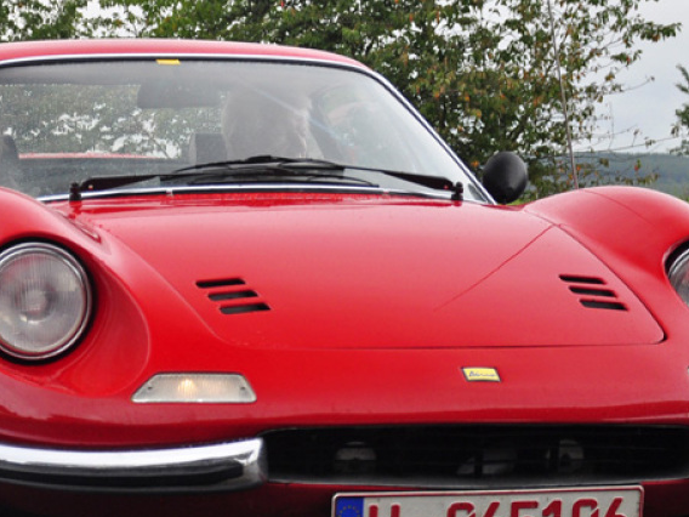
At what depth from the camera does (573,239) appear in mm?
4032

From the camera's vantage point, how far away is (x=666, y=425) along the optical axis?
11.1ft

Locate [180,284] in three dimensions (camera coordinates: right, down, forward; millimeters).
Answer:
(-323, 51, 3417)

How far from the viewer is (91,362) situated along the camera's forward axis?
3.26 metres

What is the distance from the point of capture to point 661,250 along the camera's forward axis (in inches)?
154

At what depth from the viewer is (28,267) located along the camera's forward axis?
3.39m

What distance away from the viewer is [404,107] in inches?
192

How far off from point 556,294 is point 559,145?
572 inches

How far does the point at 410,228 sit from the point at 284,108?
3.03 feet

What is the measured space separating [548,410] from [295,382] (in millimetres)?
478

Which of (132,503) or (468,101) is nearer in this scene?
(132,503)

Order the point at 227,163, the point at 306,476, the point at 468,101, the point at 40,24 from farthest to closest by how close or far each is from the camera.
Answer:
the point at 40,24
the point at 468,101
the point at 227,163
the point at 306,476

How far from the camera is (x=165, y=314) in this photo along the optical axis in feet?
10.8

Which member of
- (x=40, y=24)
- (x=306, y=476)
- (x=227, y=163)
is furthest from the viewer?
(x=40, y=24)

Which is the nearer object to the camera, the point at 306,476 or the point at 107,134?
the point at 306,476

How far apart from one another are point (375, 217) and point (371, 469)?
2.77 feet

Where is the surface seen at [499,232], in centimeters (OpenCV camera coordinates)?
(35, -6, 396)

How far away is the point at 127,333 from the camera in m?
3.28

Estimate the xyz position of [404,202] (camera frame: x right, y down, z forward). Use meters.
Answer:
(0.15, -0.14, 4.24)

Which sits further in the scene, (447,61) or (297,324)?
(447,61)

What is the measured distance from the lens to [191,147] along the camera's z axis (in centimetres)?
447

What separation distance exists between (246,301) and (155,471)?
433 mm

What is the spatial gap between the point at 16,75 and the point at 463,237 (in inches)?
54.0
